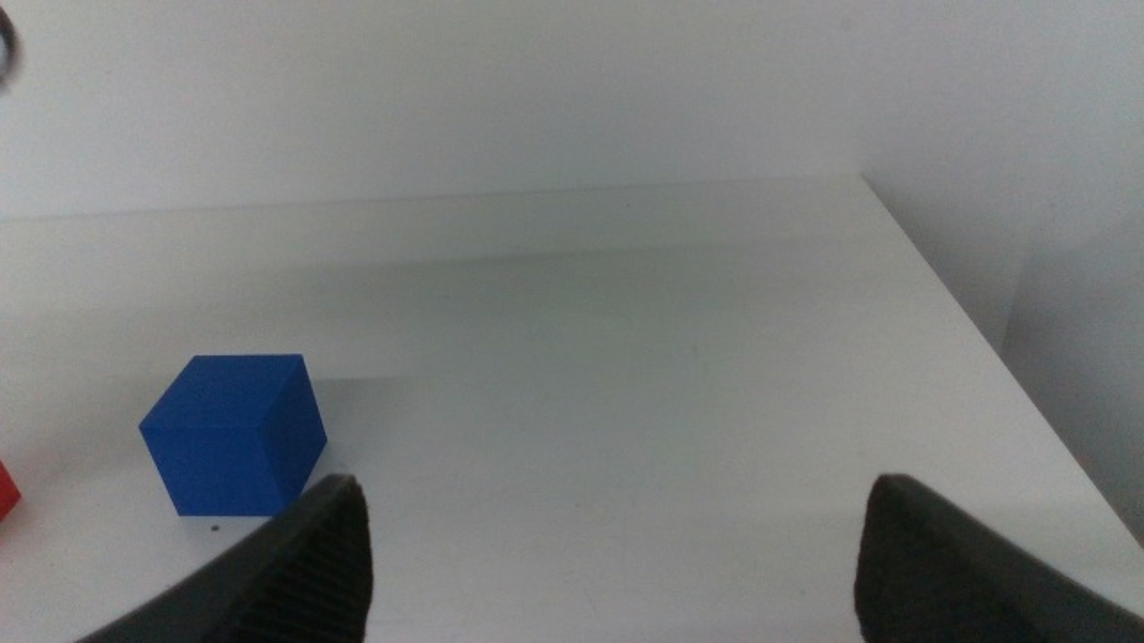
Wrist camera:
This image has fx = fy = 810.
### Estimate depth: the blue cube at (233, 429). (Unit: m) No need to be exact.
0.31m

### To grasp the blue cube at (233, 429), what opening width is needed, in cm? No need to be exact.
7cm

